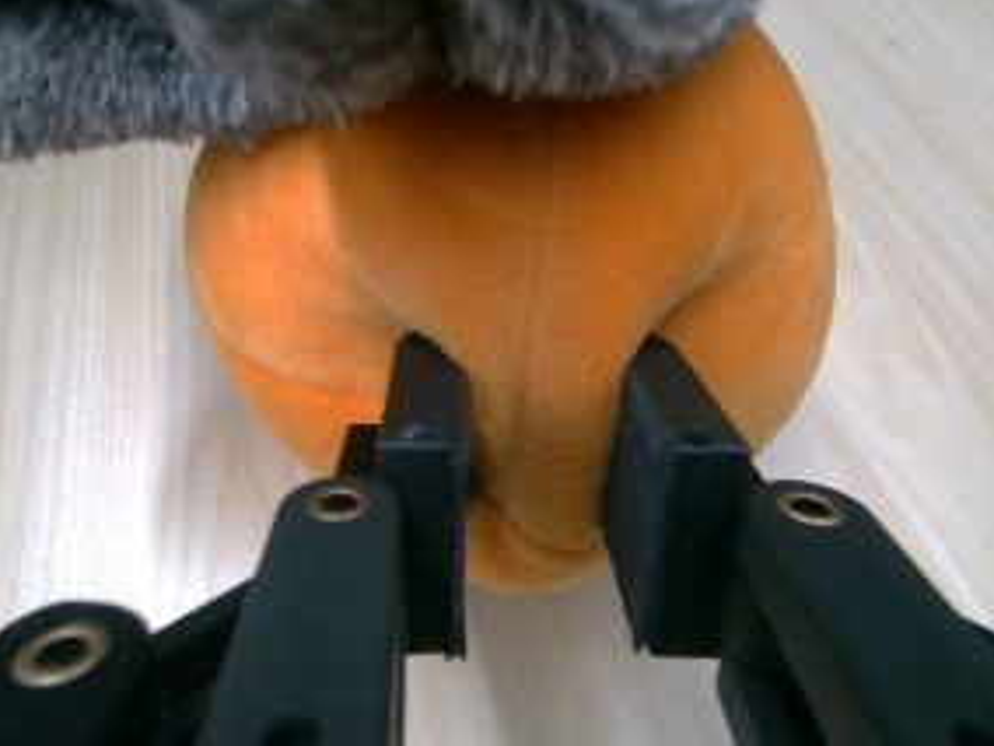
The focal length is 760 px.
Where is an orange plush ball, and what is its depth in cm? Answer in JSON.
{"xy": [533, 229], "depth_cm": 8.1}
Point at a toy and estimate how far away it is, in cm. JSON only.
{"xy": [327, 33], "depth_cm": 7.8}
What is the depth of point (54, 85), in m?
0.10
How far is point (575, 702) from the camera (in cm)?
15.6
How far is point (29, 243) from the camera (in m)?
0.23
